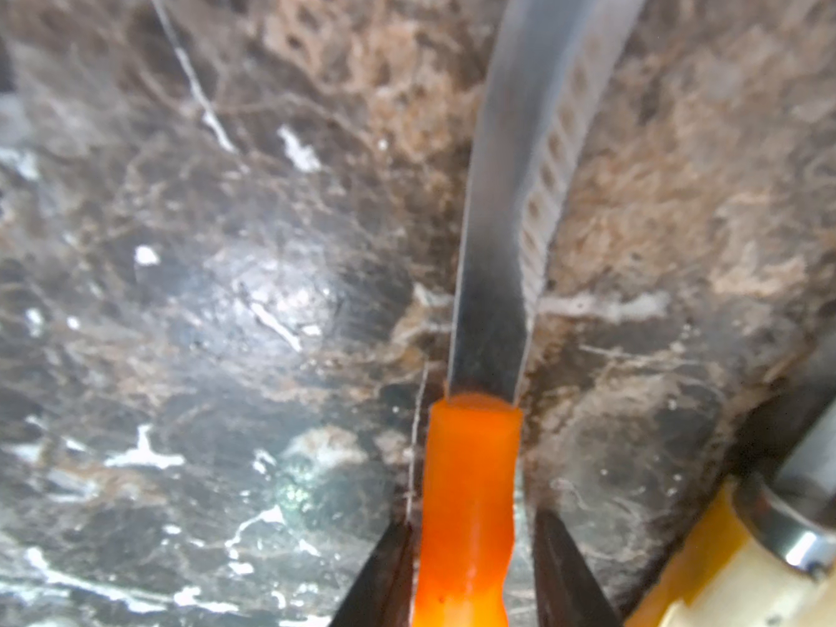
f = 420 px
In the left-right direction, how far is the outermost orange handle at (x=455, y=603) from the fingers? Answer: Left 0.3 cm
